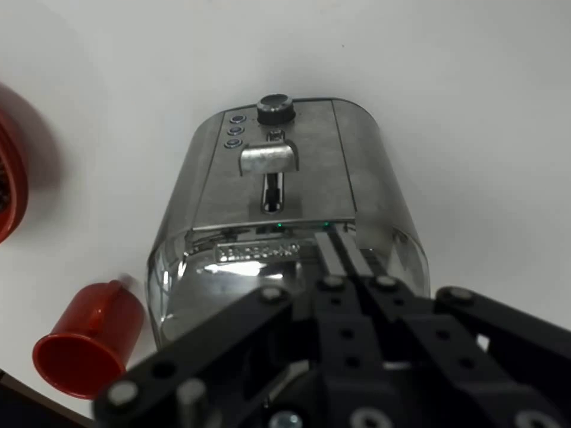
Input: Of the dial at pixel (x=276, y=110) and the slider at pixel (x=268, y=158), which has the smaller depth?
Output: The slider.
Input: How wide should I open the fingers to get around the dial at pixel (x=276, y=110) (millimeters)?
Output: 24 mm.
